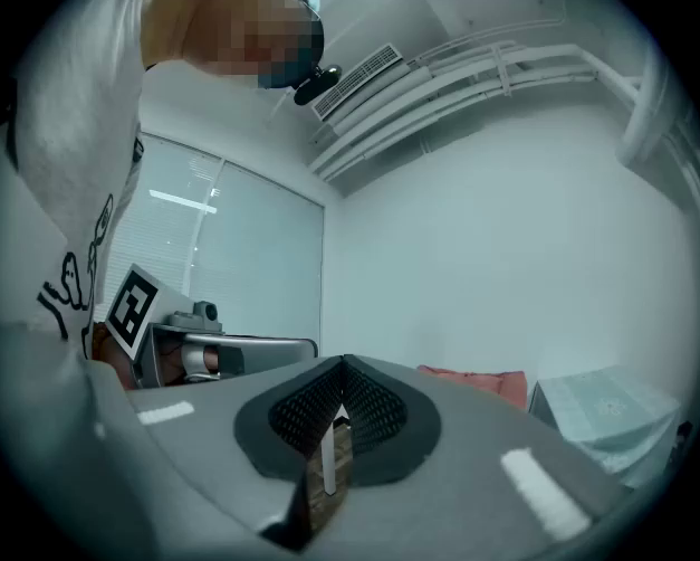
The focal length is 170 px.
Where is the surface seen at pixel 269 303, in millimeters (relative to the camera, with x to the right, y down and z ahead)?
(-644, 187, 1268)

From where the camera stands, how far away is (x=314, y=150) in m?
1.774

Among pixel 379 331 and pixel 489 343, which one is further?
pixel 379 331

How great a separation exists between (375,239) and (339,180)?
1.089 m

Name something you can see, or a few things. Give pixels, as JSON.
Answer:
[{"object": "chair", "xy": [477, 381]}]

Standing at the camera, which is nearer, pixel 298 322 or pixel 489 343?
pixel 489 343

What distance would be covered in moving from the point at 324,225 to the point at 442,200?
3.965 ft

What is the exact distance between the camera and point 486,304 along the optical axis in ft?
3.233

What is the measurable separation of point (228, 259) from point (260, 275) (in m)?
0.275

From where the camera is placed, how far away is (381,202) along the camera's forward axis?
1.678 metres

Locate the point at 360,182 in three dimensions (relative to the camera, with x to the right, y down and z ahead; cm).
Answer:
(13.1, -123.0, 193.1)

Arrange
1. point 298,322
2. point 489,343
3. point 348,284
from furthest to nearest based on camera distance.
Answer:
1. point 348,284
2. point 298,322
3. point 489,343

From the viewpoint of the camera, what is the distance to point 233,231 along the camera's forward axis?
1.086 metres

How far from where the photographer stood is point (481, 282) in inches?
40.21

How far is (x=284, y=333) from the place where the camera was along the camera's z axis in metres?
1.329

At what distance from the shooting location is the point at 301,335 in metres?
1.451

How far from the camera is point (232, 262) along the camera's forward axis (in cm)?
107.4

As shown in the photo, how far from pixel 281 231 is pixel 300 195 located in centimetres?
48.6
